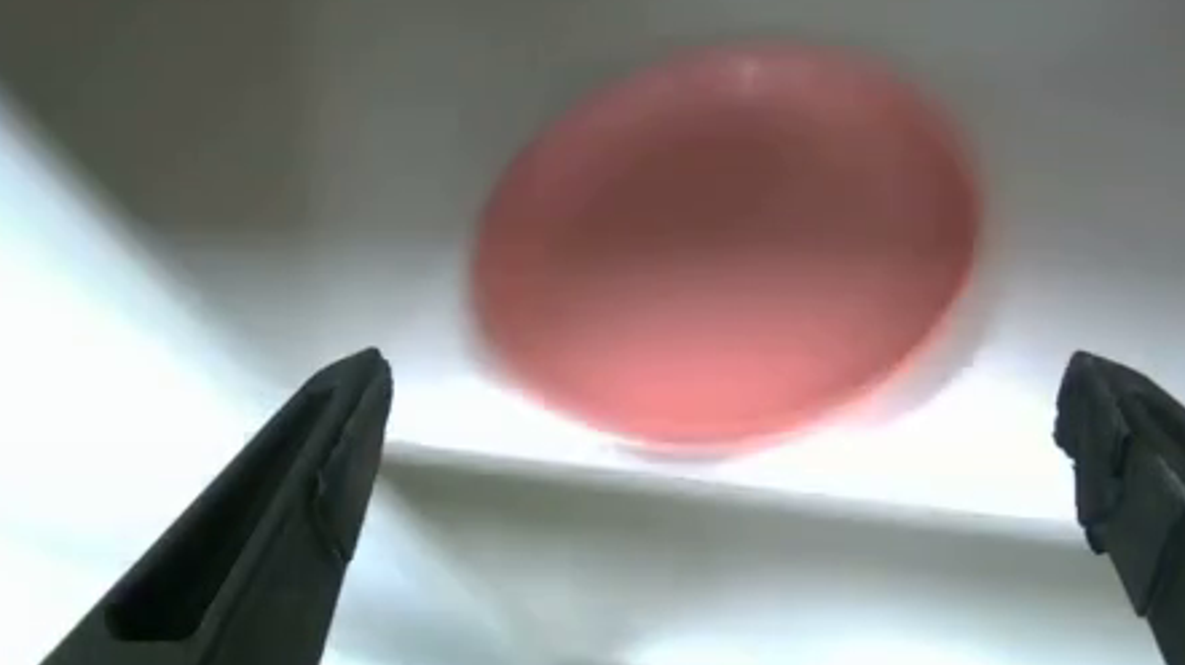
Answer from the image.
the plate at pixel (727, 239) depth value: 27.9 cm.
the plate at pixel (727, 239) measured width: 16.0 cm.
